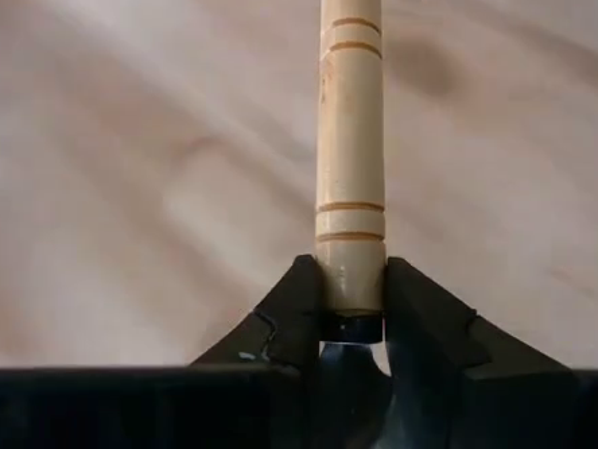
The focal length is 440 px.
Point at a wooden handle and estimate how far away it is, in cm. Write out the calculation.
Pixel: (350, 188)
Endpoints: (318, 140), (383, 140)
Apparent size = 383 − 318 = 65 px
True size ≈ 1.6 cm
Depth = focal length × true size / apparent size = 440 × 1.6 / 65 = 10.8 cm
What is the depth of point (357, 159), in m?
0.101
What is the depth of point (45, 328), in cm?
20.9
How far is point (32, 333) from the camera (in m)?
0.211
